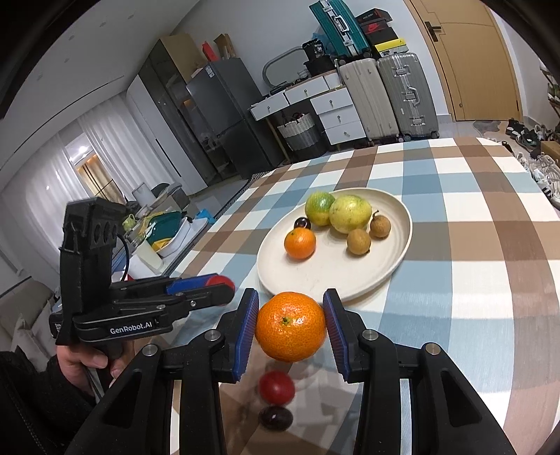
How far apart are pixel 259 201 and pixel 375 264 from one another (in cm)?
37.1

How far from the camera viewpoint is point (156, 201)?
1.304 m

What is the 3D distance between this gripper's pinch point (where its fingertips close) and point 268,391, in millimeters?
84

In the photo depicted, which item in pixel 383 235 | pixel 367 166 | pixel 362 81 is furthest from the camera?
pixel 362 81

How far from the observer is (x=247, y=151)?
2418 millimetres

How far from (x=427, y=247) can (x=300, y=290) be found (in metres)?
0.153

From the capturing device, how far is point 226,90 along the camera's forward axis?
1.846 meters

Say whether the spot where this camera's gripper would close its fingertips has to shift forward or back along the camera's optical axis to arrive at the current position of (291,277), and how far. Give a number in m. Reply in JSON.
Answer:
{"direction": "forward", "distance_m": 0.134}

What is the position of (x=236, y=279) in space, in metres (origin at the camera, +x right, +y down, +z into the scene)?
(-0.082, 0.056, 0.319)

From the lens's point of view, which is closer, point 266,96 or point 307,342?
point 307,342

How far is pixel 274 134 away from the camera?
88.84 inches

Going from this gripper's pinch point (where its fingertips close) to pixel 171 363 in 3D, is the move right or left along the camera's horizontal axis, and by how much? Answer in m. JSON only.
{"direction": "left", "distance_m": 0.045}

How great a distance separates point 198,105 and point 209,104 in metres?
0.194

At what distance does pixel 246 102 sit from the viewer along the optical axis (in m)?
2.067

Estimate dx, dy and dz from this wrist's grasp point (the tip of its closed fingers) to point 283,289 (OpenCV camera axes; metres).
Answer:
(-0.009, 0.018, 0.119)

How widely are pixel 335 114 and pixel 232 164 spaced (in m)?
1.750

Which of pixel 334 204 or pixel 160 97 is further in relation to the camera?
pixel 160 97

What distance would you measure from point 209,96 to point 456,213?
8.824 feet

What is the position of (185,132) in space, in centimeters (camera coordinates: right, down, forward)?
(-158.7, -166.4, 266.2)

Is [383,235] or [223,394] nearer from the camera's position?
[223,394]

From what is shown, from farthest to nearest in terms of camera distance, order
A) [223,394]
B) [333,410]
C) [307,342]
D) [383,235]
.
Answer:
[383,235] > [223,394] > [333,410] > [307,342]

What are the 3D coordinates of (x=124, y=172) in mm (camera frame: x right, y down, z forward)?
(-2834, -1202, 2705)

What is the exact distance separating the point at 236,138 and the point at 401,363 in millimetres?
2702

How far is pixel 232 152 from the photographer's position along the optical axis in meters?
2.525

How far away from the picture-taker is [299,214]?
342 mm

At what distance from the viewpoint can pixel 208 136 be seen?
2.620 metres

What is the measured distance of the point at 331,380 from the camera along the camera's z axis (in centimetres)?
15.0
